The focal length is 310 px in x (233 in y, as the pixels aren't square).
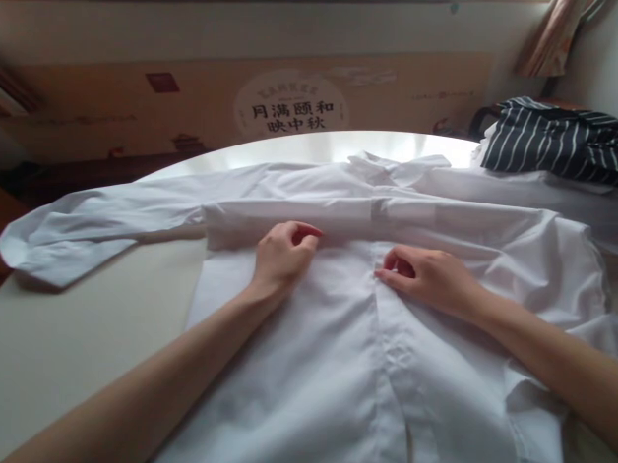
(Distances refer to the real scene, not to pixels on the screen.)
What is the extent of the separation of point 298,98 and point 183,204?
49.27 inches

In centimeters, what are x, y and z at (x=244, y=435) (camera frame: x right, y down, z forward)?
(-4.3, 19.3, 24.7)

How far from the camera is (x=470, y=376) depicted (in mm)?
212

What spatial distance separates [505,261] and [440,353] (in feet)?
0.473

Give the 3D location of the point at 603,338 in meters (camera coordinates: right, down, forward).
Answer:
(0.248, 0.122, 0.222)

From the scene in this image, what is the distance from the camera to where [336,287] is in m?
0.340

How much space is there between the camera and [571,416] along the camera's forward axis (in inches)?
7.96

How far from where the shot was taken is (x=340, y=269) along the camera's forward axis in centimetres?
36.1

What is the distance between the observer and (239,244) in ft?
1.358

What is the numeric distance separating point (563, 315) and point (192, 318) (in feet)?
1.174

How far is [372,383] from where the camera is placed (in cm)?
25.4

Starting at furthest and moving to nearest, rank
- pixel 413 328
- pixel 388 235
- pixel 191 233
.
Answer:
pixel 191 233 → pixel 388 235 → pixel 413 328

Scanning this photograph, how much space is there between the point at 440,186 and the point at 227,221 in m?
0.299

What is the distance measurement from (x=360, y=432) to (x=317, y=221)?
0.272 metres

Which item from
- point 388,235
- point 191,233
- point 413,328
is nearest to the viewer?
point 413,328

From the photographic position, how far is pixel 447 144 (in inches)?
62.63

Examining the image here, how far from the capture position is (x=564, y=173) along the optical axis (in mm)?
321

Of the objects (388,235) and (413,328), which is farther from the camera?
(388,235)

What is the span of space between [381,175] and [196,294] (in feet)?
1.069

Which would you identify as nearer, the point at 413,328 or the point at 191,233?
the point at 413,328

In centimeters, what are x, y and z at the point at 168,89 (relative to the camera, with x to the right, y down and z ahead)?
(-56.3, -78.7, 142.2)

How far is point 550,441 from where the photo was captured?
0.165 m
